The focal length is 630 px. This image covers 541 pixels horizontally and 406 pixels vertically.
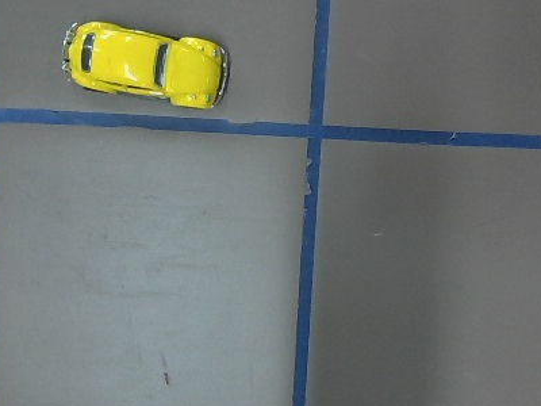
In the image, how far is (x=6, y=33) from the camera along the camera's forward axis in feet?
1.507

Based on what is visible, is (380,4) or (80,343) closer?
(380,4)

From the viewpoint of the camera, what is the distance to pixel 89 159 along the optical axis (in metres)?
0.468

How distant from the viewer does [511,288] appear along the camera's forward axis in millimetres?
469

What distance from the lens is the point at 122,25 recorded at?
18.00 inches

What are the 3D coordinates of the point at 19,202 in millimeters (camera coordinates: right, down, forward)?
(-186, 0, 472)

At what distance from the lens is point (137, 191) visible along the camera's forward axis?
469 mm

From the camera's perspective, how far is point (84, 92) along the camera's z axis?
0.463m

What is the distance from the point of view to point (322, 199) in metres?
0.466

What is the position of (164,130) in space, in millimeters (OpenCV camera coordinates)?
(-78, -53, 465)

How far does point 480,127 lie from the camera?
1.496 feet

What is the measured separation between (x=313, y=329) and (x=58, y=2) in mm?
303

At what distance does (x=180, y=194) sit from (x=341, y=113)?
0.133 meters

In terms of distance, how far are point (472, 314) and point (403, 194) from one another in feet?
0.352

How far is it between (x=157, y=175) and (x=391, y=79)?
0.185m

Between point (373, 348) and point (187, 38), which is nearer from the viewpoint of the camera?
point (187, 38)

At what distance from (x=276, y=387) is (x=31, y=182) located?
0.790ft

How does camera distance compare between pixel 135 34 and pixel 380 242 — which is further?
pixel 380 242

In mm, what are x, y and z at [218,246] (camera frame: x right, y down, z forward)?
(-39, 33, 472)

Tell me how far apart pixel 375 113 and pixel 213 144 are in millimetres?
121

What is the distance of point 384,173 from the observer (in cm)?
46.2
